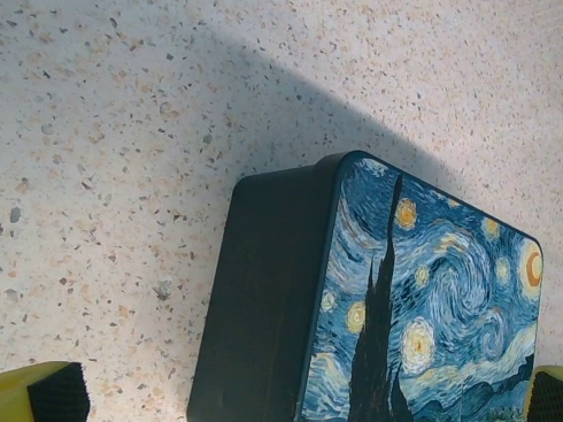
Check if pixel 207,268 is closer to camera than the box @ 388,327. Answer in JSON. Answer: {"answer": false}
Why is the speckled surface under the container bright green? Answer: The speckled surface isn't bright green; it is a pale off-white with small brown and grey flecks.
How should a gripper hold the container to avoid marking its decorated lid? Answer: Grip gently by its plain sides
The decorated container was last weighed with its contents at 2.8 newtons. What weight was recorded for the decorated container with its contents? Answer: The recorded weight was 2.8 newtons.
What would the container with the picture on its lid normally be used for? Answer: Storing small items
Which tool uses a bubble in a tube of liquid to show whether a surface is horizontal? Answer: A spirit level
